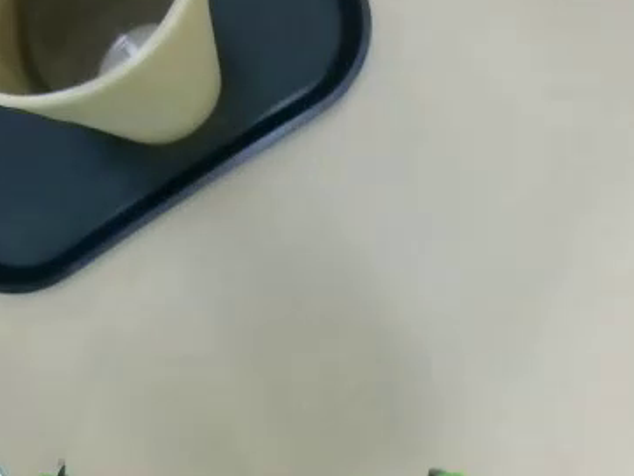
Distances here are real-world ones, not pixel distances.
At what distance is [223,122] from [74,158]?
8.0cm

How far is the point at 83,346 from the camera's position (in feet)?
1.036

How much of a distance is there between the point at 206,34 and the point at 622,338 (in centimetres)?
26.8

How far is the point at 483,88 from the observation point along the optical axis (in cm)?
32.3

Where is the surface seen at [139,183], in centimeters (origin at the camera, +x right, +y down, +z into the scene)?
(-8.9, -2.9, 31.3)

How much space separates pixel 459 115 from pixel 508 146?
31 mm

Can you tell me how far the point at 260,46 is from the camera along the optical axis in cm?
31.5

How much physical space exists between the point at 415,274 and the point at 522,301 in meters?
0.060

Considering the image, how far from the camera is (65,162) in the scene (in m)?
0.311

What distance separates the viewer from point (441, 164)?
12.71 inches

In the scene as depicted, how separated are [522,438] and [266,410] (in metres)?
0.142

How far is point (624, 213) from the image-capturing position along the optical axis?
0.326m

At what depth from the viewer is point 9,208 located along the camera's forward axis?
0.310 metres

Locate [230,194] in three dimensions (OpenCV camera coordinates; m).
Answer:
(-0.043, -0.022, 0.319)

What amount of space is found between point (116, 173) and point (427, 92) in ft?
0.538

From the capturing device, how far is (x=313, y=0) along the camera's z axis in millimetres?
316

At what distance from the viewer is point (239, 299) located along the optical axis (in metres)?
0.319

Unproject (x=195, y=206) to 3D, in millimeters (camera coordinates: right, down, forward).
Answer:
(-61, -16, 318)
